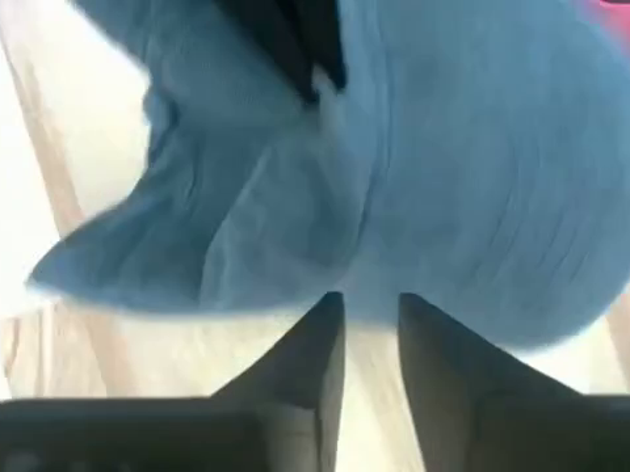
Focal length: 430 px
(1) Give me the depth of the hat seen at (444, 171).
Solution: 11.6 centimeters
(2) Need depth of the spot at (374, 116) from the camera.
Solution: 11.3 centimeters
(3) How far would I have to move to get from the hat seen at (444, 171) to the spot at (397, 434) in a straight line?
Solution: 15.0 centimeters
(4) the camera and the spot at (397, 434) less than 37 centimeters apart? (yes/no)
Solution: yes
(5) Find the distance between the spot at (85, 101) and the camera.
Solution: 22.3 centimeters
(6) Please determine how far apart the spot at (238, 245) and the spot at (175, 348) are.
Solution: 11.3 centimeters
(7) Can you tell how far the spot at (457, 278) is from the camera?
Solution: 12.6 centimeters
